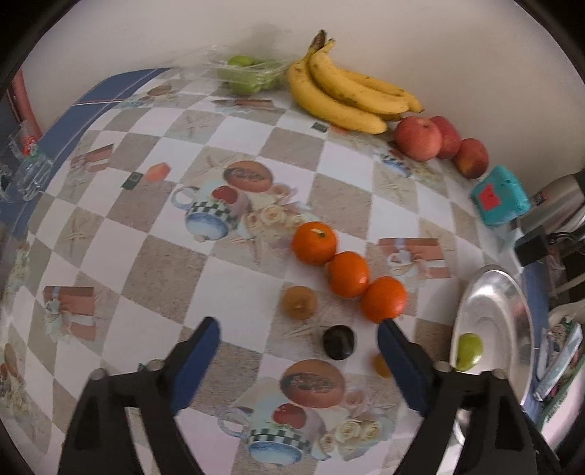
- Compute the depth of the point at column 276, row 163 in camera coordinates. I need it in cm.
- Approx. 22.6 centimeters.
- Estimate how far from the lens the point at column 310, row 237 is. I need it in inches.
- Approx. 6.7 inches.
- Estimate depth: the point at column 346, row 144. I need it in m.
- Approx. 0.260 meters.
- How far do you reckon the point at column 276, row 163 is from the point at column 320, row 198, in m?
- Approx. 0.063 meters.
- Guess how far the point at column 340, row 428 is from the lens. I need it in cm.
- Approx. 14.1 centimeters.
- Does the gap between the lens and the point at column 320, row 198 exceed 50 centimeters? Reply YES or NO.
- NO.
